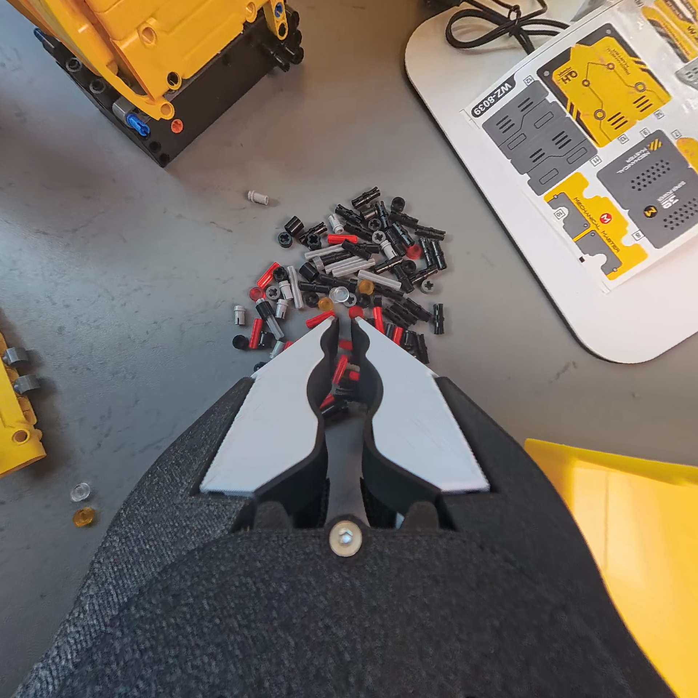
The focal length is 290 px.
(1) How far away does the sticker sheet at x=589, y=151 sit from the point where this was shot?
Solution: 6.1 inches
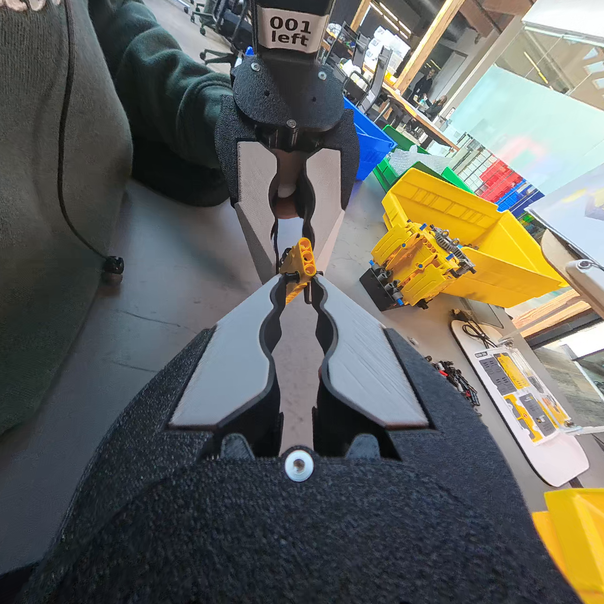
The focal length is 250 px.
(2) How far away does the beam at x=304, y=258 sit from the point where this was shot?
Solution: 5.8 inches
